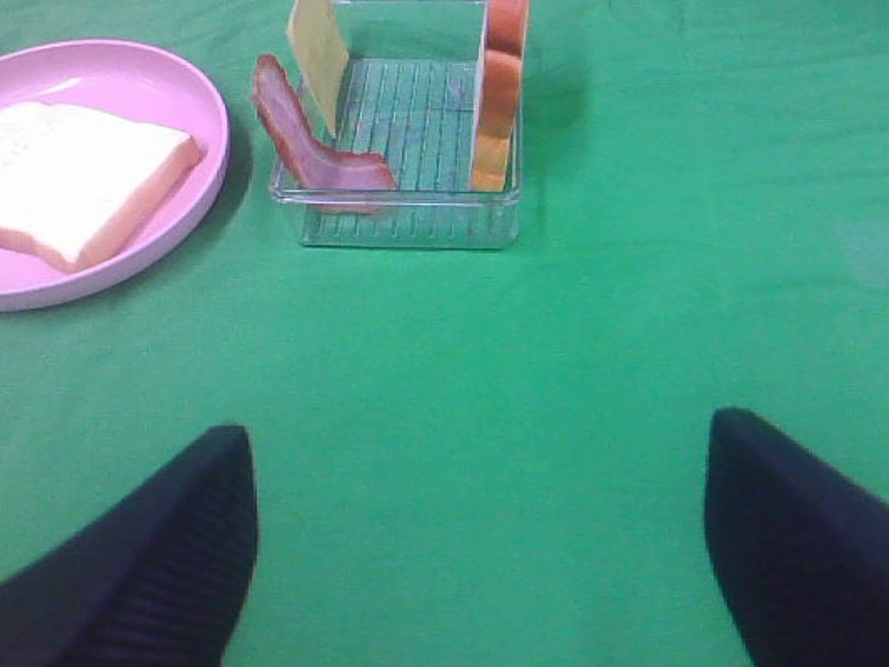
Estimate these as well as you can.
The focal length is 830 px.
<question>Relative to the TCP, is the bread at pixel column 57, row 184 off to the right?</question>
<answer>No.</answer>
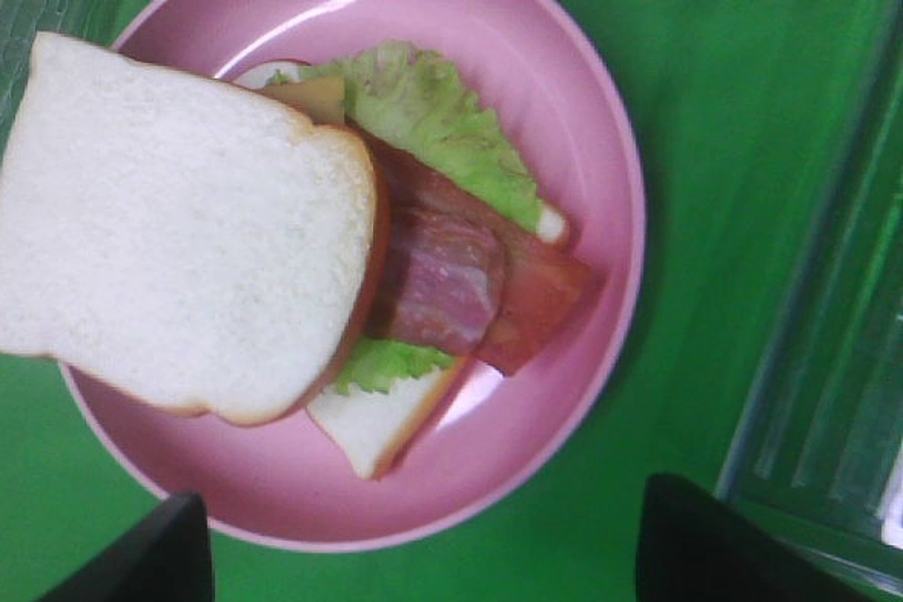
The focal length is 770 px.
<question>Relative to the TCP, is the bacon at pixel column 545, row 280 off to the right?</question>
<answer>Yes.</answer>
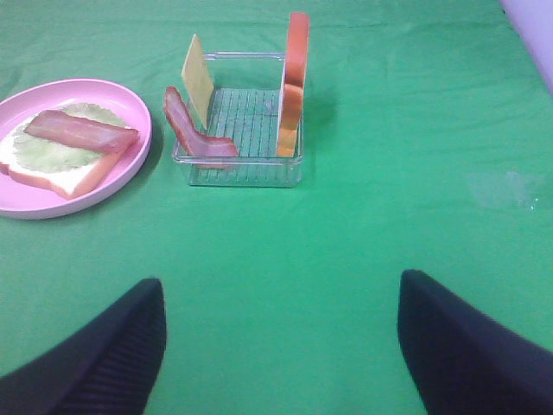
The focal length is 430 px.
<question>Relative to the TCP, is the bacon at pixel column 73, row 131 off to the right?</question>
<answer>No.</answer>
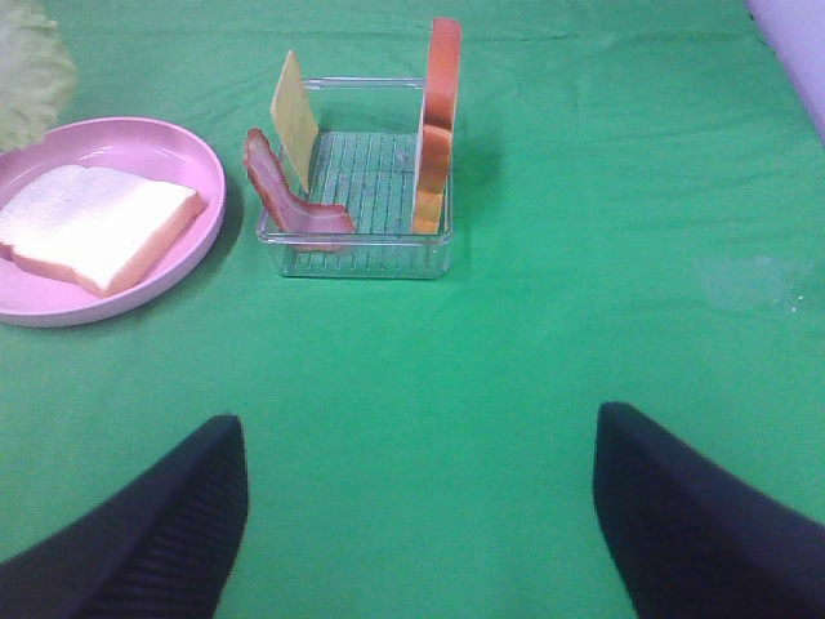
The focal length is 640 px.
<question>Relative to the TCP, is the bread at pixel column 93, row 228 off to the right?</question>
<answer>No.</answer>
